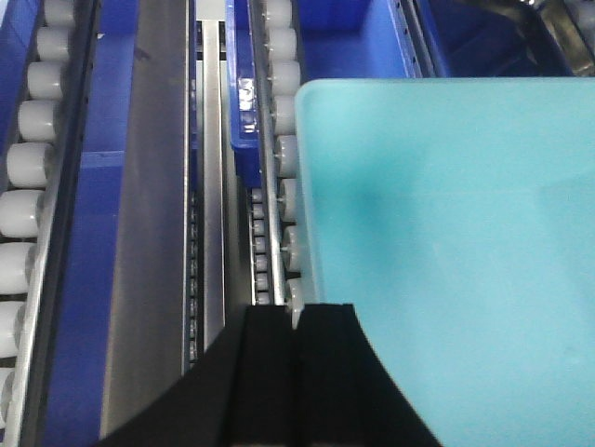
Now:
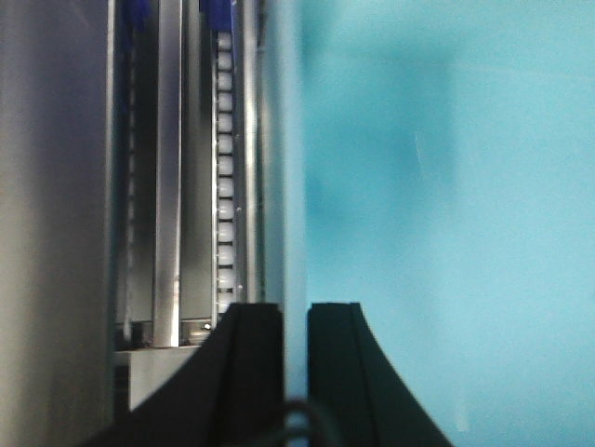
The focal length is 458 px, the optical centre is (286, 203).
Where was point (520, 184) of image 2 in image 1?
[499, 280]
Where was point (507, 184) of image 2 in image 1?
[489, 281]
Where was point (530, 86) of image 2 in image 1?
[494, 210]
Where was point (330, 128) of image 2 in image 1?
[354, 249]
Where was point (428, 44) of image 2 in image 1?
[414, 189]
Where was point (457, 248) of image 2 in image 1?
[459, 331]
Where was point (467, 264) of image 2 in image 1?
[469, 344]
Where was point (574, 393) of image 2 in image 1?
out of view
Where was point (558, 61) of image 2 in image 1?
[510, 192]
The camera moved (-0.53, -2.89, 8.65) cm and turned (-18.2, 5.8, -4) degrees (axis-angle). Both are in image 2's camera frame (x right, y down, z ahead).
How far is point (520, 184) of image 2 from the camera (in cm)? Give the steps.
Match in image 1: (499, 280)
Lens distortion: small
Corrected for the turn = (499, 280) rotated by (18.2, -5.8, 4) degrees = (443, 146)
Parallax in x = 443 - 520 = -77 px
Pixels from centre = 443 - 286 = 157 px
Depth = (focal length * move right - pixels from centre * move ahead) / parallax = (458 * (-0.53) - 157 * 8.65) / (-77) = (-242.74 - 1358.05) / (-77) = -1600.79 / (-77) = 20.8 cm
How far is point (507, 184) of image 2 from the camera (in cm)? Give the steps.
Match in image 1: (489, 281)
Lens distortion: small
Corrected for the turn = (489, 281) rotated by (18.2, -5.8, 4) degrees = (434, 146)
Parallax in x = 434 - 507 = -73 px
Pixels from centre = 434 - 286 = 148 px
Depth = (focal length * move right - pixels from centre * move ahead) / parallax = (458 * (-0.53) - 148 * 8.65) / (-73) = (-242.74 - 1280.2) / (-73) = -1522.94 / (-73) = 20.9 cm
